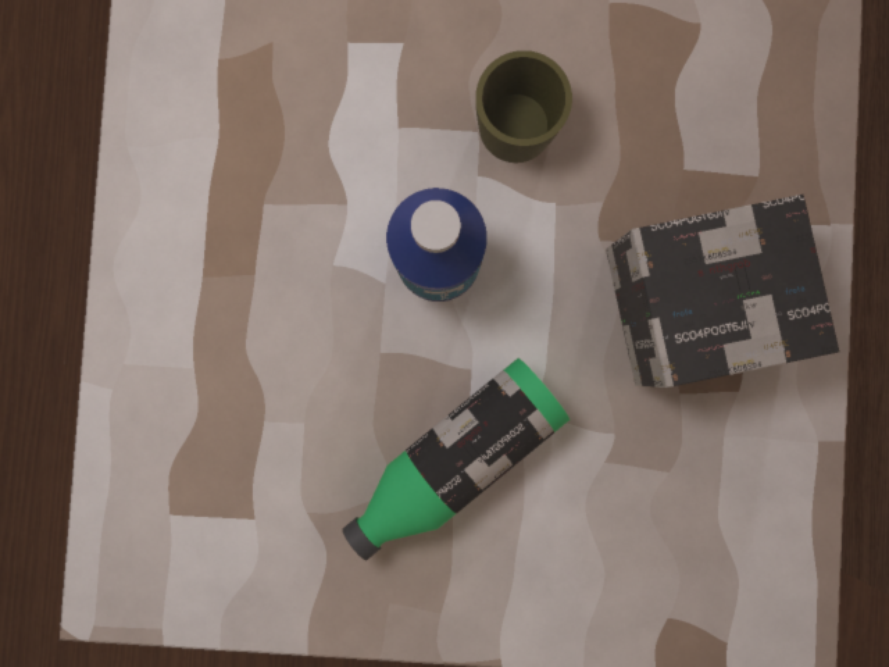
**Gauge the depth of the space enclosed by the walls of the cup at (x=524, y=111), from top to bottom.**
roughly 65 millimeters

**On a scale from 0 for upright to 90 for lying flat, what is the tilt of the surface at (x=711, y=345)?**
roughly 90°

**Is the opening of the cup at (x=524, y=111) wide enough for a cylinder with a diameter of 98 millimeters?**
nope

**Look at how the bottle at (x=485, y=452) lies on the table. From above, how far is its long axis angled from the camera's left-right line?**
roughly 39°

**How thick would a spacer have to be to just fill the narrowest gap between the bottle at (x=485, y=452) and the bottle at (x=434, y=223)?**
roughly 66 millimeters

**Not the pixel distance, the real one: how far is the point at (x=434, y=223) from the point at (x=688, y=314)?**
roughly 191 millimeters

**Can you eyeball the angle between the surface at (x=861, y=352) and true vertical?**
roughly 0°

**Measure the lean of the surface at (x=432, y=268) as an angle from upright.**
roughly 34°

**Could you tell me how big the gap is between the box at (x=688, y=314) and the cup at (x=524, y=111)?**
roughly 87 millimeters

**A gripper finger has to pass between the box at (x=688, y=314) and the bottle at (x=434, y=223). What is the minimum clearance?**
roughly 100 millimeters

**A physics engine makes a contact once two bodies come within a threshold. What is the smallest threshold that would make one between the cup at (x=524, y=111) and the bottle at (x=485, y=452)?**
roughly 154 millimeters

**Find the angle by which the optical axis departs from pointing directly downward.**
roughly 3°

